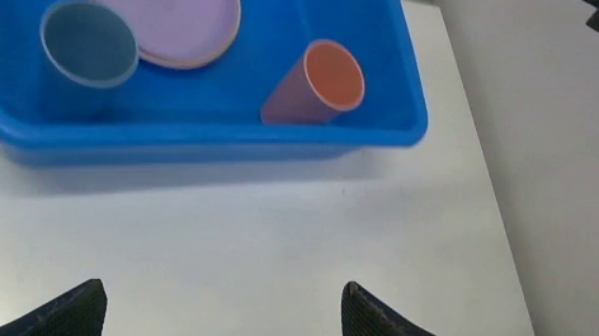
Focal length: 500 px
The distance separating the blue cup seen at x=89, y=43 from the fingertips is 43 centimeters.
